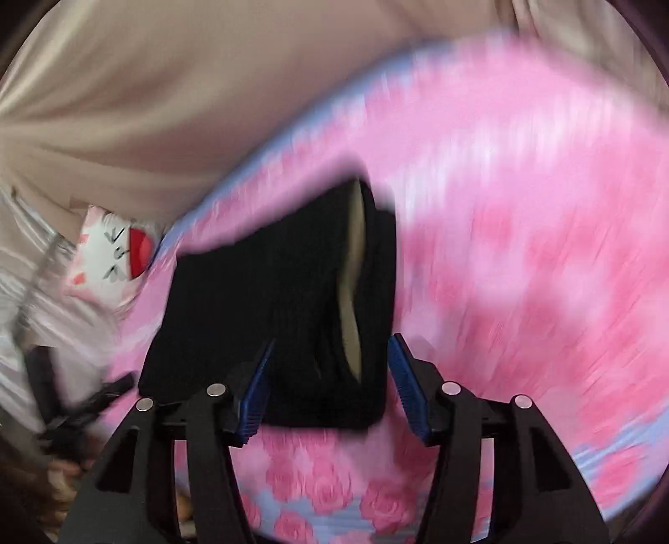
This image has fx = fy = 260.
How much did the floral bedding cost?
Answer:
The photo can't tell me that.
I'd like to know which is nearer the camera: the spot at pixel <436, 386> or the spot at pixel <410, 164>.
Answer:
the spot at pixel <436, 386>
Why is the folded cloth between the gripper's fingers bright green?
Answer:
It isn't green; the folded cloth is black.
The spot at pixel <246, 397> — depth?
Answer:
about 7.7 cm
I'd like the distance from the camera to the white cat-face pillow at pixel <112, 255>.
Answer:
about 63.7 cm
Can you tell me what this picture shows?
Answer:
A black gripper with blue pads reaches toward dark folded fabric on a pink floral surface, with a small pillow with a face on it and beige cloth behind.
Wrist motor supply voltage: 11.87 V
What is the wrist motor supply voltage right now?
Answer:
11.87 V
